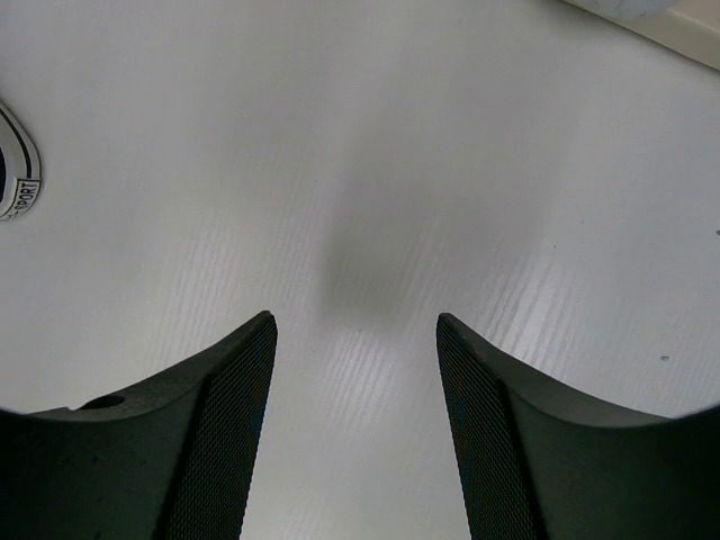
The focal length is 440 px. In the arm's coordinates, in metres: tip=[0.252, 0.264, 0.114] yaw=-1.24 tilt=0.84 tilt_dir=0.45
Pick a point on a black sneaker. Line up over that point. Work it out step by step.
Black sneaker: at (20, 182)
Spot straight below the gripper: (380, 293)
Offset right in the picture ~ -0.207 m
Offset up in the picture ~ 0.062 m
Picture right, in the arm's axes = (cos(yaw), sin(yaw)) = (cos(-1.24), sin(-1.24)) = (0.325, -0.946)
Picture up, in the arm's axes = (-sin(yaw), cos(yaw)) = (0.946, 0.325)
Move = offset right * picture right + offset up * picture up = -0.207 * (0.325, -0.946) + 0.062 * (0.946, 0.325) = (-0.009, 0.216) m
Target = tip + move = (0.252, 0.264) + (-0.009, 0.216) = (0.243, 0.480) m
Length of the move = sqrt((-0.009)**2 + 0.216**2) = 0.216 m
Lined up before the move (within 0.02 m)? 0.216 >= 0.02, so no
